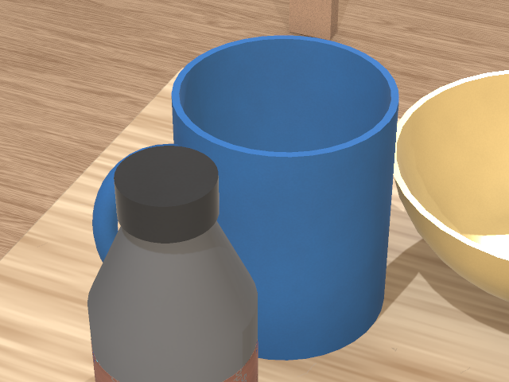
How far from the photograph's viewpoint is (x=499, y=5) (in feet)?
8.455

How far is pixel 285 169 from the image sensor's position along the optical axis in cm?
47.1

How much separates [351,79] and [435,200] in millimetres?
83

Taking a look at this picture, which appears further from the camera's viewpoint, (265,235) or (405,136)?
(405,136)

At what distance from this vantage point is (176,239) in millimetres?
366

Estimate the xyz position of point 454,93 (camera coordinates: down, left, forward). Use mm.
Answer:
(-45, -93, 598)

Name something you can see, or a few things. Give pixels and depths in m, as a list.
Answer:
- mug (293, 199): 0.479 m

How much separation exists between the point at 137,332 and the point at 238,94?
19.0 centimetres

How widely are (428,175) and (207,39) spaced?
191.1 centimetres

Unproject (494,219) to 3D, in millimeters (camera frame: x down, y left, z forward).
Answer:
(13, -111, 596)

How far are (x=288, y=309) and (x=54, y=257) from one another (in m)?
0.126

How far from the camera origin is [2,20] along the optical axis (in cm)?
253.3

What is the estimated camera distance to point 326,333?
52.3cm

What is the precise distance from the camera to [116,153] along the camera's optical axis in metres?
0.646

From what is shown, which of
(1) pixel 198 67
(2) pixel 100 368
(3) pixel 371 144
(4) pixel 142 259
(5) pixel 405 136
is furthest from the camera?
(5) pixel 405 136

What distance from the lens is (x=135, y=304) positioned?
0.376 m

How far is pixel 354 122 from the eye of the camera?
54.5 centimetres

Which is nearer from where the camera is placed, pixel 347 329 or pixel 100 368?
pixel 100 368
